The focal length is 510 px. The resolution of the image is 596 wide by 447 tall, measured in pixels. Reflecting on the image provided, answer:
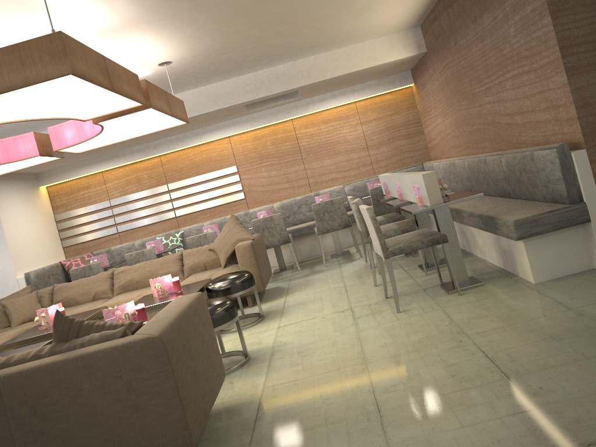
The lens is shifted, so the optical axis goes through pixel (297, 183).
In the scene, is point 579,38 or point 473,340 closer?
point 473,340

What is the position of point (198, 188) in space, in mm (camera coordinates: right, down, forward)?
(-1471, 78, 7629)

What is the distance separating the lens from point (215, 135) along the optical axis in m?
7.44

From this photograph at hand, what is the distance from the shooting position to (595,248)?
10.9ft

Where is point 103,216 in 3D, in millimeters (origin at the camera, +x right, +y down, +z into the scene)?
(-2898, 505, 7683)

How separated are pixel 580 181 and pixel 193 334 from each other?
2.55 metres

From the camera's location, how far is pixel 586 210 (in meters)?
3.27

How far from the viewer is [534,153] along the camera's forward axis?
362cm

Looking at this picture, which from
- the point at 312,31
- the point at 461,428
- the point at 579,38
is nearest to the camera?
the point at 461,428

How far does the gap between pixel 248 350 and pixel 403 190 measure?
6.38ft

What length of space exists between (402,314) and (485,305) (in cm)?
56

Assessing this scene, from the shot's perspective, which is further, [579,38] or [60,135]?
[60,135]

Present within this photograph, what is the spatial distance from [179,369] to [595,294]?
2335mm

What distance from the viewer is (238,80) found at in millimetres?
6317

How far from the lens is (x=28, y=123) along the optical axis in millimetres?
5819

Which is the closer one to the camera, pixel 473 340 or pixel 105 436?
pixel 105 436

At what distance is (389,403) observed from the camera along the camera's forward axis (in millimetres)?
2300

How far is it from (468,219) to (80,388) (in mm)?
3236

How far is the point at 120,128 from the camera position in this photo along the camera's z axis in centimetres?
442

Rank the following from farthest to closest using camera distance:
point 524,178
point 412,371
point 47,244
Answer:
1. point 47,244
2. point 524,178
3. point 412,371

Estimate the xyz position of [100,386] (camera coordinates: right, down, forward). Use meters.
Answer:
(-0.78, 0.81, 2.04)

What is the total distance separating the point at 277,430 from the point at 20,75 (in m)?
2.15

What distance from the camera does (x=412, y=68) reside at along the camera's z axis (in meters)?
7.17
